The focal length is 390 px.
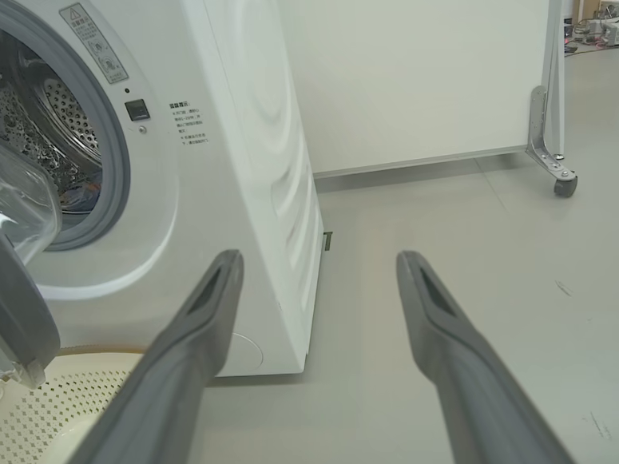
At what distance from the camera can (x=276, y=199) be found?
607 millimetres

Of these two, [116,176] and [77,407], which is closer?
[116,176]

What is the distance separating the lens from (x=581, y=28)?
2207 millimetres

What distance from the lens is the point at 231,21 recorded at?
48.7 cm

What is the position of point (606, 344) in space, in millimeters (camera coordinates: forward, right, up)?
(605, 466, -177)

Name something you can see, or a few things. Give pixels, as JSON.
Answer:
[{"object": "drum", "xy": [33, 115]}]

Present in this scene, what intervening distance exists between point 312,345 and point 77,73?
54.1 cm

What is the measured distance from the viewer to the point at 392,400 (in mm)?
591

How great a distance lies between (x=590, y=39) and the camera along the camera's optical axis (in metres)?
2.16

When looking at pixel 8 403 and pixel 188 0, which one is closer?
pixel 188 0

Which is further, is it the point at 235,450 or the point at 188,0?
the point at 235,450

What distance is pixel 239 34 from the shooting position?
514 mm

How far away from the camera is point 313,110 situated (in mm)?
1055

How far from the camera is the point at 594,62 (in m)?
1.90

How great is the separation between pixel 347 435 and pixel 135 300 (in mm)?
366

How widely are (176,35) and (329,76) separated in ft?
2.24

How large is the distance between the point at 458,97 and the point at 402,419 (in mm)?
800

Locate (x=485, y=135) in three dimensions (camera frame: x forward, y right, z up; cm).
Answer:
(106.6, 46.4, 25.5)
